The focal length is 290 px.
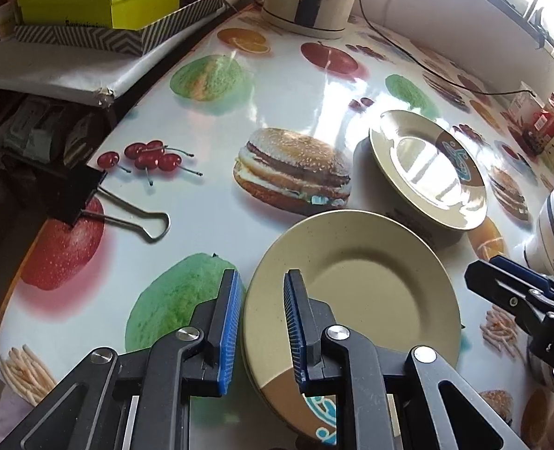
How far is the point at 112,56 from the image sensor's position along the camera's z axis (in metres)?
0.262

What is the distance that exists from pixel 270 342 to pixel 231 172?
129 mm

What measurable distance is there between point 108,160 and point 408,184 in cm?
25.3

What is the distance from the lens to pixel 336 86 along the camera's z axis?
301 millimetres

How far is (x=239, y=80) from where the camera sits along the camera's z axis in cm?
26.8

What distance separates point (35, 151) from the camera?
0.433m

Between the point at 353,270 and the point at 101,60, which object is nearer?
the point at 353,270

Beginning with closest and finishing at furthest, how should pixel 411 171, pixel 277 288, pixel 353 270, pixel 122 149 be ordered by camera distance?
pixel 277 288, pixel 353 270, pixel 122 149, pixel 411 171

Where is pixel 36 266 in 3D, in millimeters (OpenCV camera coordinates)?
(-162, 32, 141)

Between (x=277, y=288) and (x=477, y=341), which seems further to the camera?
(x=477, y=341)

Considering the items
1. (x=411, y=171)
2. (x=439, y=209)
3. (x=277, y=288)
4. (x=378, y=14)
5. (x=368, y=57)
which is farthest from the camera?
(x=378, y=14)

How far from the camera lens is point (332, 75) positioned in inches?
12.25

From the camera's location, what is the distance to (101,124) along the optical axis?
0.484 meters

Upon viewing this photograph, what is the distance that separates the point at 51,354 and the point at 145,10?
0.396 meters

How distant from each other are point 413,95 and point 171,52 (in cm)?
34.3

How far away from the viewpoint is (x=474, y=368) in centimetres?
17.1

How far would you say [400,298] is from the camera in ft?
0.547

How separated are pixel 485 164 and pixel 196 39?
45.5 cm

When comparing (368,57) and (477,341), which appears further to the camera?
(368,57)

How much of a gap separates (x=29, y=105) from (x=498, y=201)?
0.934m

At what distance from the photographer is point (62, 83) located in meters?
0.225

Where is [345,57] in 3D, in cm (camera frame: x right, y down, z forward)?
(10.2, -23.7, 35.0)

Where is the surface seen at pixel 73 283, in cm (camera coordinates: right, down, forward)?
(-12.8, 4.0, 14.5)
